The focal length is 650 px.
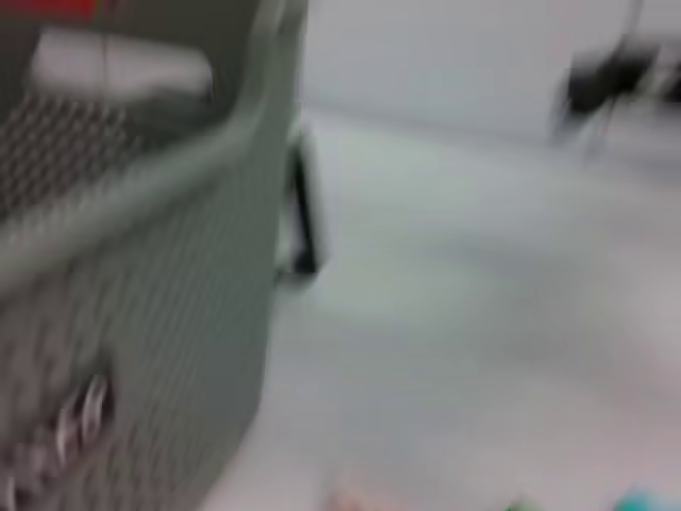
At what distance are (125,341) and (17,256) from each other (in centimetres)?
5.5

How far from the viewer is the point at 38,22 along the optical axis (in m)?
0.335

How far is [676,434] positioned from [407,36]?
1.855ft

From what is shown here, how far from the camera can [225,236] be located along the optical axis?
0.778 ft

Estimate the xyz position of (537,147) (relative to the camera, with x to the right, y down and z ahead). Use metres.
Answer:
(0.246, -0.136, 0.786)

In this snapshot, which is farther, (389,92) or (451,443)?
(389,92)

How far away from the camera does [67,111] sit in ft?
1.161

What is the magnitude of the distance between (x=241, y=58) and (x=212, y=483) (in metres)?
0.193

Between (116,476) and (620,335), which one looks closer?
(116,476)

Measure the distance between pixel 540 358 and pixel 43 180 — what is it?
32.9cm

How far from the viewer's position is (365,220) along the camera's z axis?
62.3 centimetres

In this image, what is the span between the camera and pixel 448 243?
0.593 m

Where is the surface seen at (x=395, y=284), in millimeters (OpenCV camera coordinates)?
(48, 20, 511)

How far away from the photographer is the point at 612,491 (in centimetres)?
33.3

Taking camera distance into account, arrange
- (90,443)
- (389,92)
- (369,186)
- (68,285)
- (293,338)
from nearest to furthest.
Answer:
(68,285)
(90,443)
(293,338)
(369,186)
(389,92)

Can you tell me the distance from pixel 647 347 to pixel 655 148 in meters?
0.368

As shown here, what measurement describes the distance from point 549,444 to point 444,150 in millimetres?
526

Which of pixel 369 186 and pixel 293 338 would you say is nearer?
pixel 293 338

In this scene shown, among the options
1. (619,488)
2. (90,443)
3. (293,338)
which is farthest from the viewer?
(293,338)

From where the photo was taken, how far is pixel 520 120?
0.781 metres

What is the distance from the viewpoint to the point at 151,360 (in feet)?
0.681

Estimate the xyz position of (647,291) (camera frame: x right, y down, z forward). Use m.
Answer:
(0.258, 0.026, 0.540)

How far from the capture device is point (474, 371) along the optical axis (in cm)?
41.6
